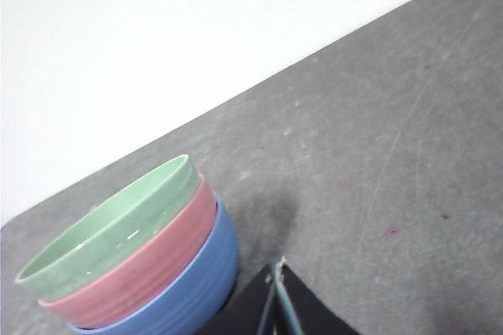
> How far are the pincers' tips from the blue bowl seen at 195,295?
16 cm in a straight line.
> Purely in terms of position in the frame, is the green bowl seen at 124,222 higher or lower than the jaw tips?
In the frame, the green bowl seen at 124,222 appears higher than the jaw tips.
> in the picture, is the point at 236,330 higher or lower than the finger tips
In the picture, the point at 236,330 appears lower than the finger tips.
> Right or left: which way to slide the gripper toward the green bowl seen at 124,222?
For the green bowl seen at 124,222, it's left.
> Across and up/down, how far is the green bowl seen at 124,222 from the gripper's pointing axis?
It's 9 cm left and 2 cm down.
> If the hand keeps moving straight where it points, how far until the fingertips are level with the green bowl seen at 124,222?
9 cm forward.
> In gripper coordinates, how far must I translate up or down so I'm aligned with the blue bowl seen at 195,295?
You'd move 9 cm down.
